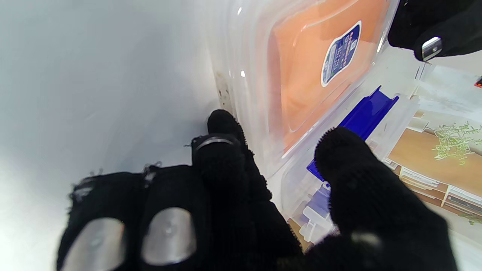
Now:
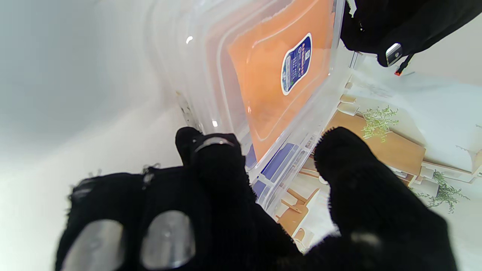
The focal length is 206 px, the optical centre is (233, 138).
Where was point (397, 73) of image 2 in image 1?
[478, 84]
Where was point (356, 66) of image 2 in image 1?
[424, 77]
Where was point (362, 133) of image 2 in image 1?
[433, 152]
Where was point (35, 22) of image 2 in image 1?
out of view
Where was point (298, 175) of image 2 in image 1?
hidden
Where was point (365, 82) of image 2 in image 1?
[435, 95]
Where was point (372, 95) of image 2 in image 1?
[445, 110]
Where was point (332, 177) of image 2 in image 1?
on the gripper
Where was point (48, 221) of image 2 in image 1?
hidden
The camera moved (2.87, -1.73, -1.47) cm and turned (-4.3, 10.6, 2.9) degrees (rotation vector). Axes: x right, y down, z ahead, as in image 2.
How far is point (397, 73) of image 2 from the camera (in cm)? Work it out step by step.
Same point in image 1: (478, 84)
Lens distortion: too large to triangulate
Estimated depth ≈ 94.8 cm
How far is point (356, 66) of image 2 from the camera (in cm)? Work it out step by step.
Same point in image 1: (424, 77)
Lens distortion: small
Corrected for the turn = (424, 77) rotated by (4.3, -10.6, -2.9) degrees = (363, 62)
Shift in x = 363 - 356 = 7 px, too small to triangulate
Estimated depth ≈ 100.4 cm
